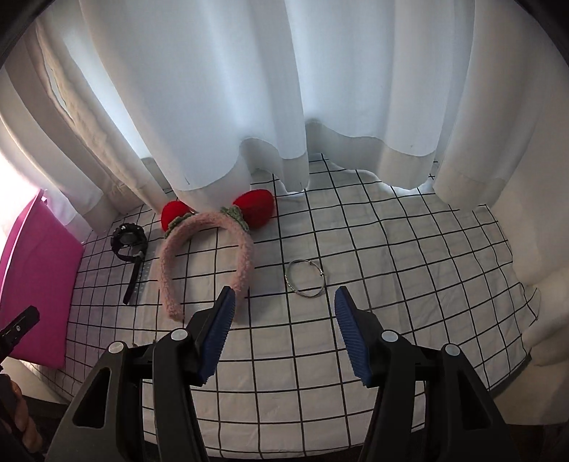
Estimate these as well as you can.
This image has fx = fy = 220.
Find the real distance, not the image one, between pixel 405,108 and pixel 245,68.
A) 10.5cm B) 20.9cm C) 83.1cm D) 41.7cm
B) 20.9cm
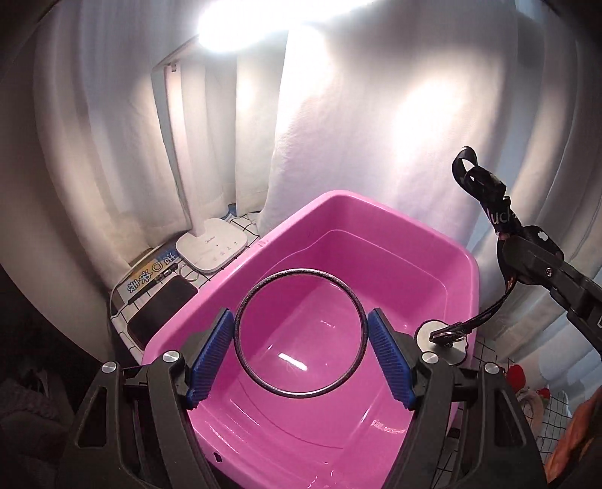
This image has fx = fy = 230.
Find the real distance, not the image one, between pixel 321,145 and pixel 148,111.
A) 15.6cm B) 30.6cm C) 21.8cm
B) 30.6cm
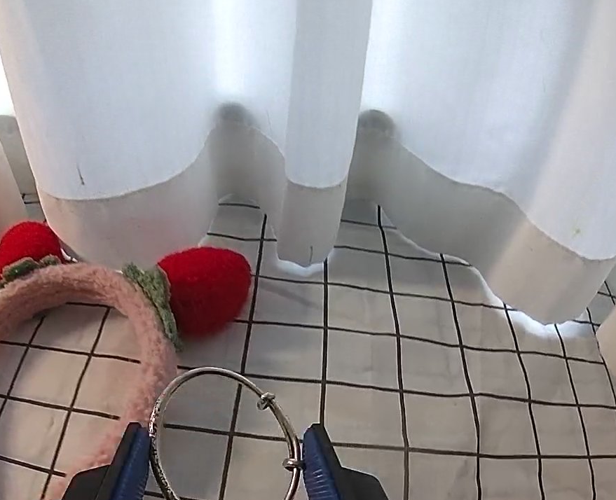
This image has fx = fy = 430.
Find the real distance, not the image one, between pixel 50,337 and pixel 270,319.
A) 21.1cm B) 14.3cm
B) 14.3cm
